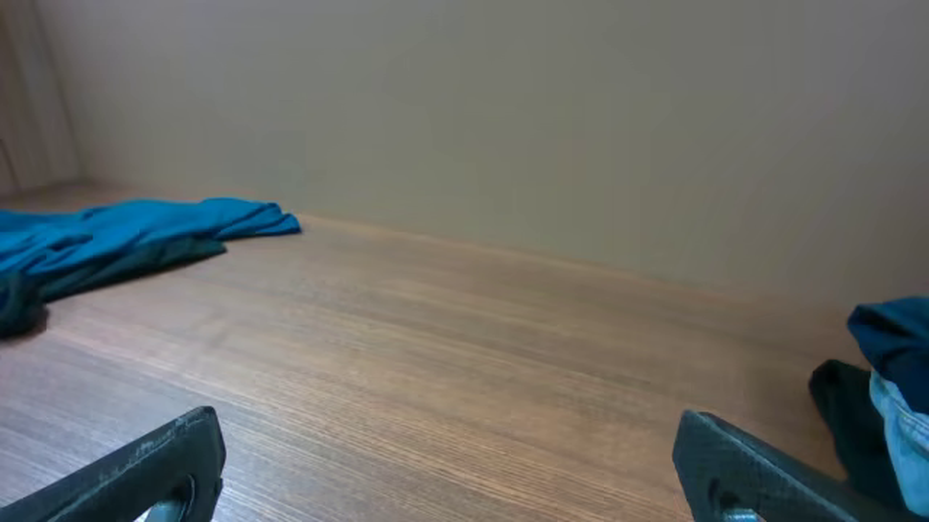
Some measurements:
Q: How far must the jaws travel forward to reach the level of the black garment seen at [839, 393] (millimeters)? No need to be exact.
A: 221 mm
Q: Where does the black garment seen at [839, 393] sit laterally compared with the fingertips (millimeters)? No need to be exact.
A: right by 298 mm
